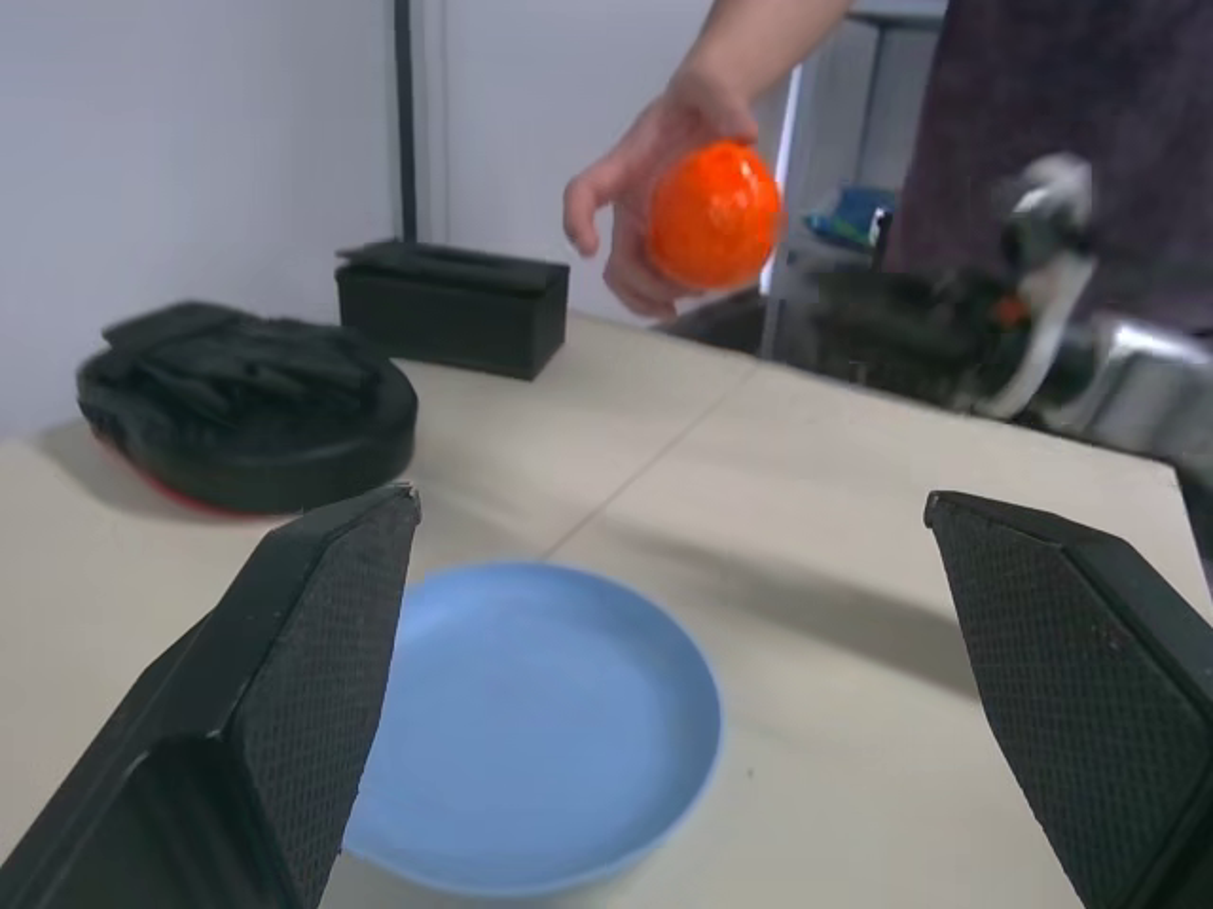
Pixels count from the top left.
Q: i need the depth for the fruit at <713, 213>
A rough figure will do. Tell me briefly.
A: The distance between the lens and the fruit at <713, 213> is 35 cm.
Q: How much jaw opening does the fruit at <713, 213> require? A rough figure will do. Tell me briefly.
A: Side to side, the width of the fruit at <713, 213> is about 6 cm.
